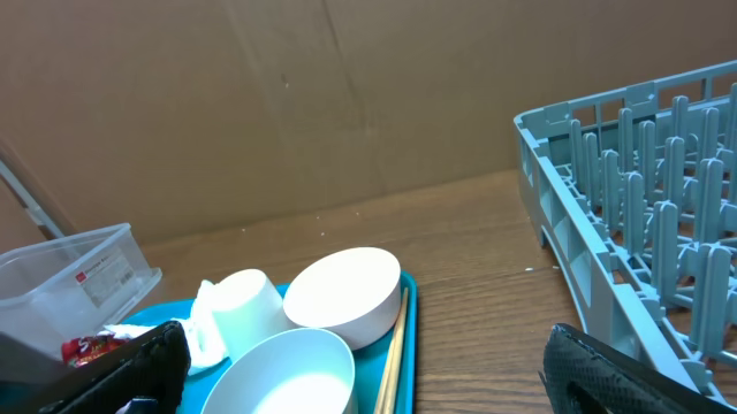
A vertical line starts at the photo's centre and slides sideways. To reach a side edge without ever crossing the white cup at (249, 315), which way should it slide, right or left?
Right
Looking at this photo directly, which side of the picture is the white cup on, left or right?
Left
